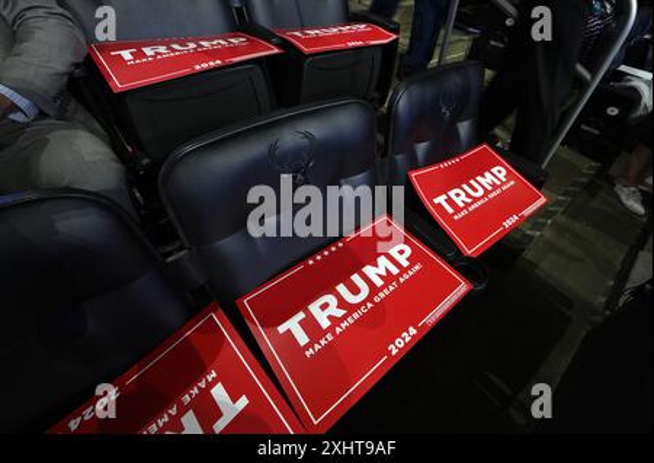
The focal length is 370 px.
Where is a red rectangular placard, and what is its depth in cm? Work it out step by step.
Location: (191, 389)
Edge pixels: (51, 430), (269, 380)
Size in pixels = sqrt((269 - 51)^2 + (430 - 380)^2) = 224 px
Actual size ≈ 40.0 cm
Depth = focal length * actual size / size in pixels = 370 * 40.0 / 224 = 66.1 cm
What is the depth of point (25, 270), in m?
0.549
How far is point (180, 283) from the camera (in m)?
0.729
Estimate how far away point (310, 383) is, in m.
0.689
